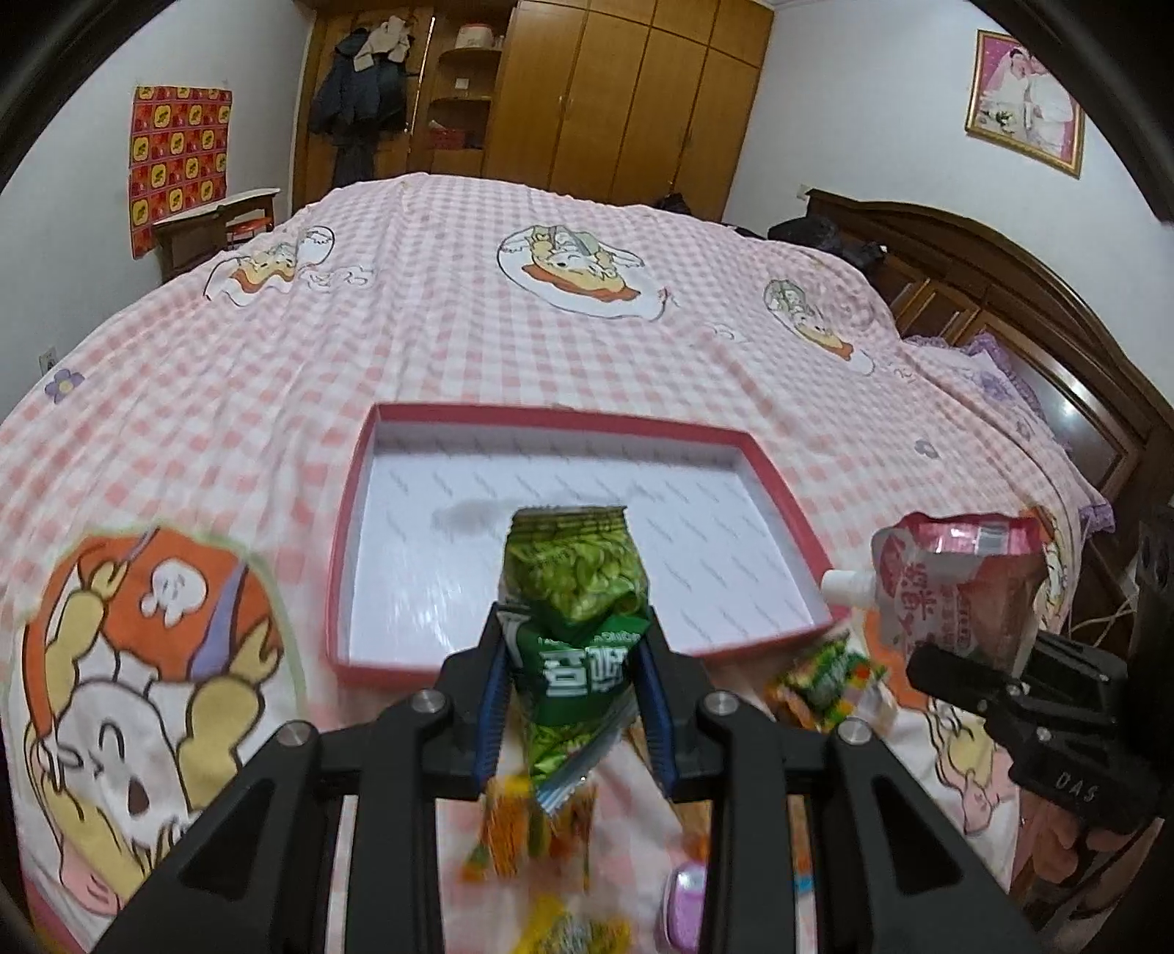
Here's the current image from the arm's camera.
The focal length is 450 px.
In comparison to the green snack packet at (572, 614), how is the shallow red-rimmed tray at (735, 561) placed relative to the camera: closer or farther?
farther

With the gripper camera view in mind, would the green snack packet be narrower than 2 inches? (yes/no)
yes

